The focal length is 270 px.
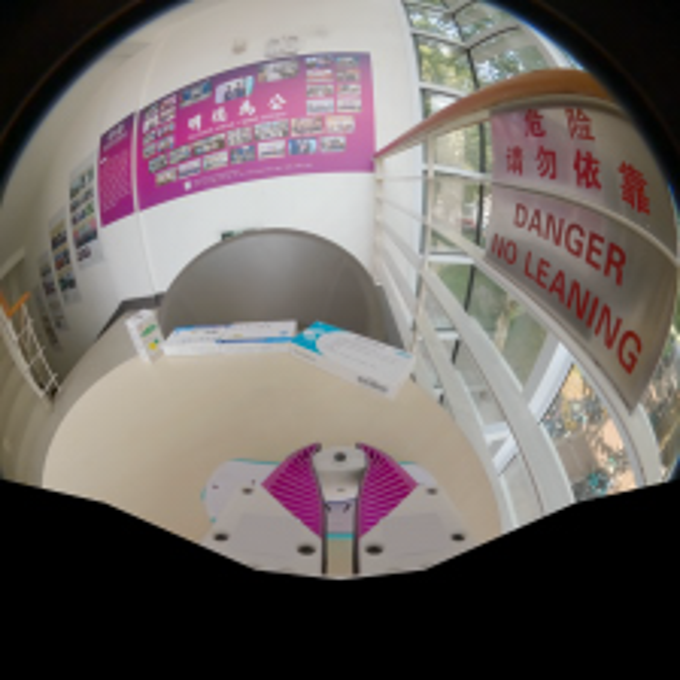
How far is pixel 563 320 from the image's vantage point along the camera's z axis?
0.798 feet

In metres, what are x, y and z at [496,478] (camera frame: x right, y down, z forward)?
(0.321, 0.286, 0.418)

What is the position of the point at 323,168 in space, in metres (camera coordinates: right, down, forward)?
(-0.128, -1.279, 1.696)

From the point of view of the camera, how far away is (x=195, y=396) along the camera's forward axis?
0.990 ft

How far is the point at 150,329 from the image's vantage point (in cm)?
34.7

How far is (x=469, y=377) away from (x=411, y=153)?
2.04 metres

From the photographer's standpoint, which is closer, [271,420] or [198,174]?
[271,420]

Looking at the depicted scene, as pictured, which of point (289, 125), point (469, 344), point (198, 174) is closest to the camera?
point (469, 344)

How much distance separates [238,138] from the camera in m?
1.50

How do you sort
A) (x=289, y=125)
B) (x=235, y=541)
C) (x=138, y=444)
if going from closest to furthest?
(x=235, y=541), (x=138, y=444), (x=289, y=125)

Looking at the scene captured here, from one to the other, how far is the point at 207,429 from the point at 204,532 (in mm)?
125

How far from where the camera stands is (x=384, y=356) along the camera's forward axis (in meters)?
0.33

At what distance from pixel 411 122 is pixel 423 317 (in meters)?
1.68

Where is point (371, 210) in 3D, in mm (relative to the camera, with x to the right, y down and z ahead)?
(245, -994, 1889)

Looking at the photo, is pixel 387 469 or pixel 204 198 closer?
pixel 387 469

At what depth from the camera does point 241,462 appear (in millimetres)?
198

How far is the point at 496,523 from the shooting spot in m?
0.16

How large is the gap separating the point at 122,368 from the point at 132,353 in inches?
76.30

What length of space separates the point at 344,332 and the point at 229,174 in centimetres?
206.1

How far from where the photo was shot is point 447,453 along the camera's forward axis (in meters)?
0.23

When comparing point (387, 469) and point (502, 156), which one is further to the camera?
point (502, 156)

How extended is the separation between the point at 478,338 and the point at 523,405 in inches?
8.16

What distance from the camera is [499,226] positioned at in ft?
1.21
